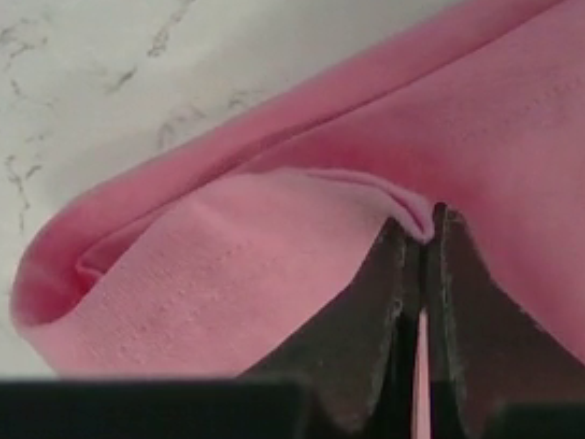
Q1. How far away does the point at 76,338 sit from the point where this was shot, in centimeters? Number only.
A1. 19.0

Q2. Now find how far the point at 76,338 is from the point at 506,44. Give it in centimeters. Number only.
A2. 10.8

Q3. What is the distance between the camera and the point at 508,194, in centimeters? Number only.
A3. 17.3

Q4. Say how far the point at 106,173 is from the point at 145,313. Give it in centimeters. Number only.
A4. 3.0

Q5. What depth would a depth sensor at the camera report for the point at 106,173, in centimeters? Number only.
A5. 18.1

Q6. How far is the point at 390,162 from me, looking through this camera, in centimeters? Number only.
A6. 17.1

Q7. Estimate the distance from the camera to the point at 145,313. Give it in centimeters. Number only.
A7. 18.6

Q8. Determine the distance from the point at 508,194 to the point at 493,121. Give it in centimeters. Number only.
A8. 1.7

